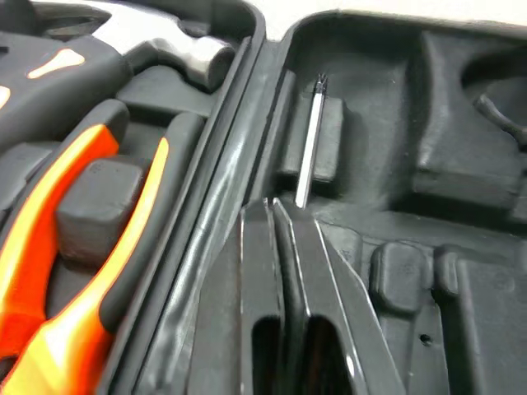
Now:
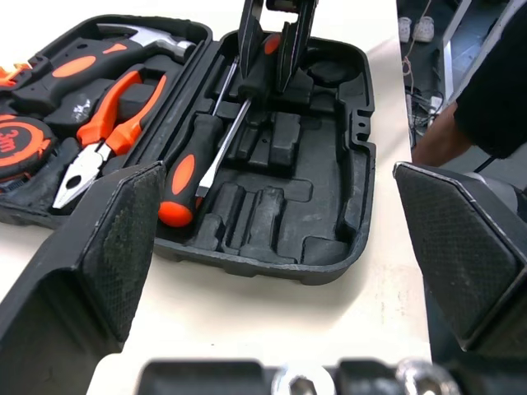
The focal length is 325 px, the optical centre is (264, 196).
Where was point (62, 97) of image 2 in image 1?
out of view
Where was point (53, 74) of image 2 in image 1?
out of view
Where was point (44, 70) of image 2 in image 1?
out of view
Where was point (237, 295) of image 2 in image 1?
out of view
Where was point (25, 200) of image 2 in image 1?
out of view
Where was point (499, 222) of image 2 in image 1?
on the gripper
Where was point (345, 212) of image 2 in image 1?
out of view
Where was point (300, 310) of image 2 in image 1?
out of view
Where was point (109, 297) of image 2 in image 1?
on the gripper
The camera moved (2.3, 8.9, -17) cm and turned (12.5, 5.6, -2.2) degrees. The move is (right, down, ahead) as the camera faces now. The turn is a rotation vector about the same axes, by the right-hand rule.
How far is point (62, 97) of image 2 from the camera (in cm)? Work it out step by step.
In image 1: out of view, so can't triangulate
Depth by eye ≈ 24.5 cm
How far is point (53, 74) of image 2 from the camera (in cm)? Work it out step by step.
In image 1: out of view, so can't triangulate
Depth by eye ≈ 25.1 cm
